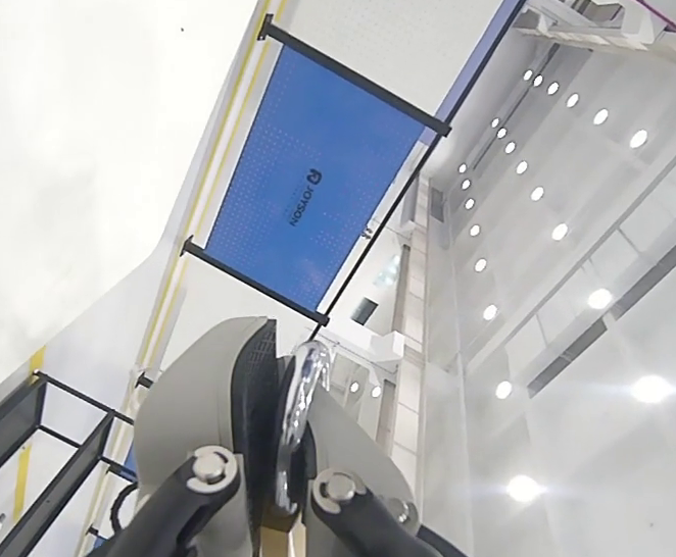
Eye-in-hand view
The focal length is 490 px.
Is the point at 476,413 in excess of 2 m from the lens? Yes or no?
yes

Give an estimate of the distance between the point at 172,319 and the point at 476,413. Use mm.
Around 3594 mm, point to point.

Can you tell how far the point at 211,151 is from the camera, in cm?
Roughly 294 cm.

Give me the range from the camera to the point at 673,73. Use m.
The depth is 5.65 m.

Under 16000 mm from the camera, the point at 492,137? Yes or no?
yes

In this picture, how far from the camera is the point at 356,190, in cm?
About 294 cm.

